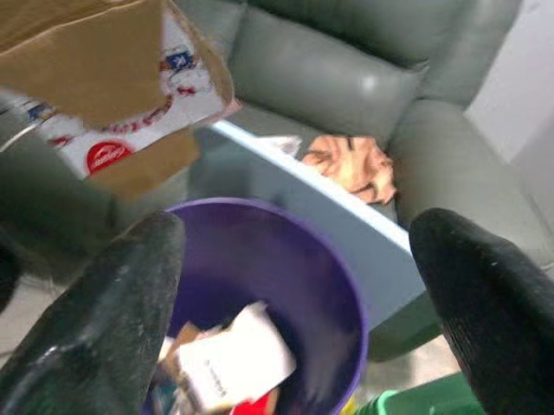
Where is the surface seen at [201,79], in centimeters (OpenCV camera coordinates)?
(-5.3, -8.7, 24.9)

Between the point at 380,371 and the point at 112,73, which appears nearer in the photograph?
the point at 112,73

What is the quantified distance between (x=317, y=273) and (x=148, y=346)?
415mm

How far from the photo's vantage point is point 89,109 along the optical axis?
8.88 inches

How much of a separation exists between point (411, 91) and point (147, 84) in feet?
2.987

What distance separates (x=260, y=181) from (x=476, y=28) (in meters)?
0.821

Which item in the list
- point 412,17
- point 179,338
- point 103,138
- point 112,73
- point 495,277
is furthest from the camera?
point 412,17

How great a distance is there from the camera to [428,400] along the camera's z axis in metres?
0.649

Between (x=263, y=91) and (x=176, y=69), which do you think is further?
(x=263, y=91)

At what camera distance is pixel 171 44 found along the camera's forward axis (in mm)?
215

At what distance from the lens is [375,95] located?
3.149 ft

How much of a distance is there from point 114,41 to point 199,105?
0.080 metres

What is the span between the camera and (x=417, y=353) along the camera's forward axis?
1042 millimetres

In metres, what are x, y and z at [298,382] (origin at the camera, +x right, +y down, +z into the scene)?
(0.031, 0.251, 0.490)

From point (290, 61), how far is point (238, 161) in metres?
0.573

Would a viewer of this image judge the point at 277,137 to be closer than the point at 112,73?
No

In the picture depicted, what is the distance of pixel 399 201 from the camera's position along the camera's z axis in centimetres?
79.6

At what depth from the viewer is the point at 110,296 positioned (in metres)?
0.061

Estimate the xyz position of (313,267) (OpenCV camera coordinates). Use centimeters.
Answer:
(5.1, 8.7, 47.7)

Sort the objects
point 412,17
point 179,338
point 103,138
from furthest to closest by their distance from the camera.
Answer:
1. point 412,17
2. point 179,338
3. point 103,138

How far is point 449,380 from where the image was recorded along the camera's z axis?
626mm

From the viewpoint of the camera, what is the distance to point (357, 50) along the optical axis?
95.9 centimetres

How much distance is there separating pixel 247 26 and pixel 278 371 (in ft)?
2.902
